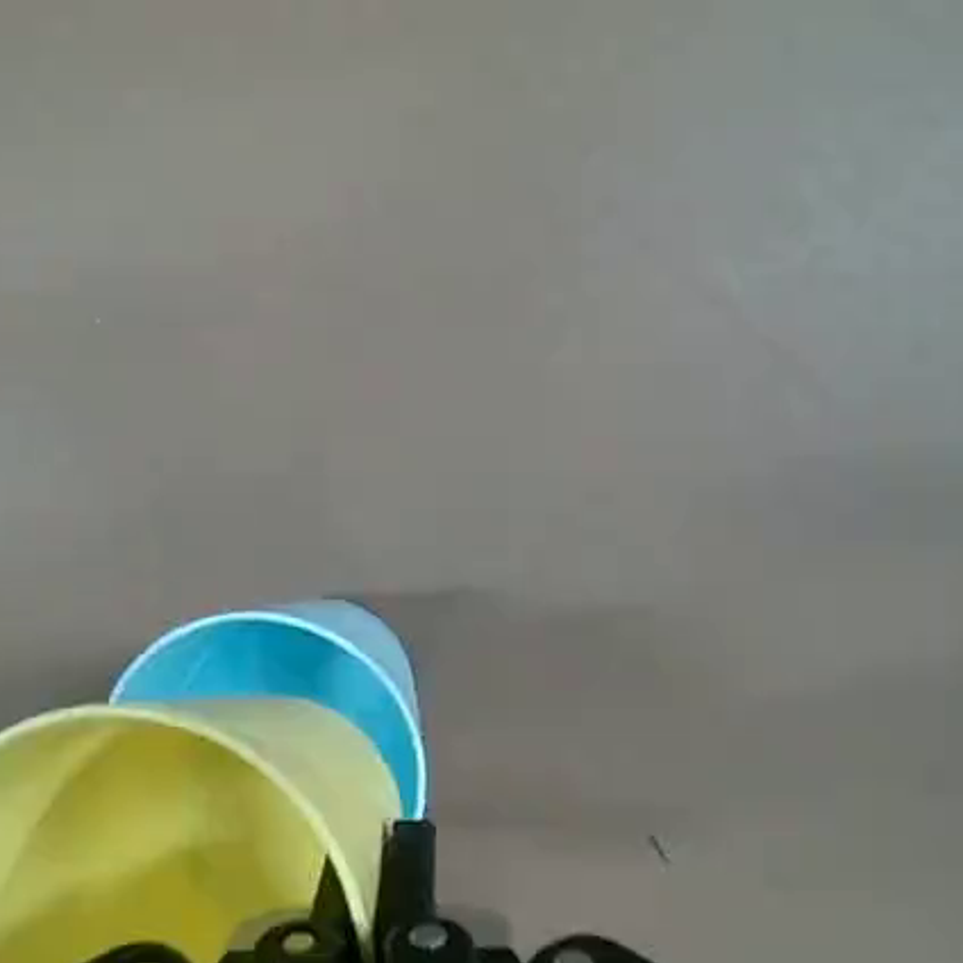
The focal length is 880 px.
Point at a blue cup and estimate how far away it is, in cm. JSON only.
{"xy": [216, 648], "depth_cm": 24.0}
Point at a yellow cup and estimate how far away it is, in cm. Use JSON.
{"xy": [96, 827], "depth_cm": 17.2}
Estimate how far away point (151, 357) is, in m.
0.28
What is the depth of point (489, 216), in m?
0.27
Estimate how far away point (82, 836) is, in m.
0.17
